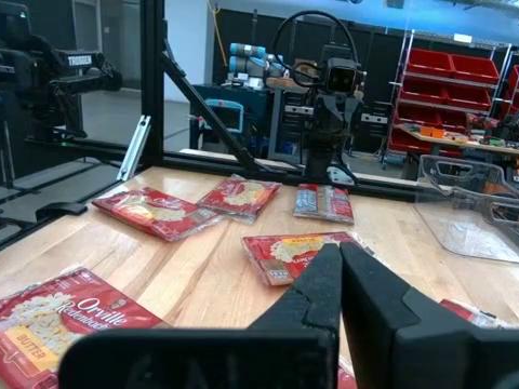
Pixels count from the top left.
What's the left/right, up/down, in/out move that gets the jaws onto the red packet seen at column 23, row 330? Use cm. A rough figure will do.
left by 23 centimeters, down by 14 centimeters and forward by 13 centimeters
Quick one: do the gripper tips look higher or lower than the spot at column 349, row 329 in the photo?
higher
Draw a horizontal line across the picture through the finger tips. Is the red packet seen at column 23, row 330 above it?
no
